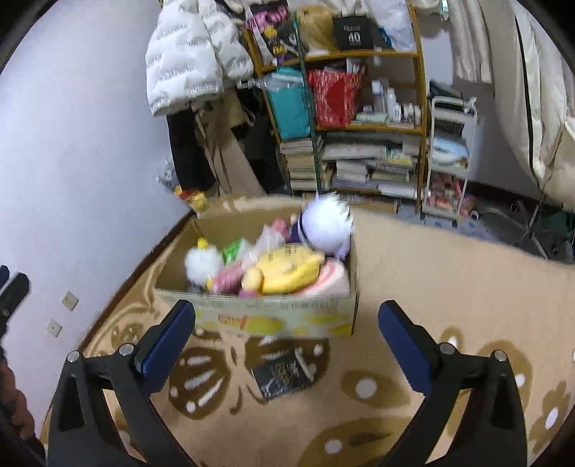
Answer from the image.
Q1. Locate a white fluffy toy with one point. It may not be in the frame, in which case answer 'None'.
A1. (201, 266)

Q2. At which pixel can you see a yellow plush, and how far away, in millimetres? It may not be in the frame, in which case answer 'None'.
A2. (284, 269), 232 mm

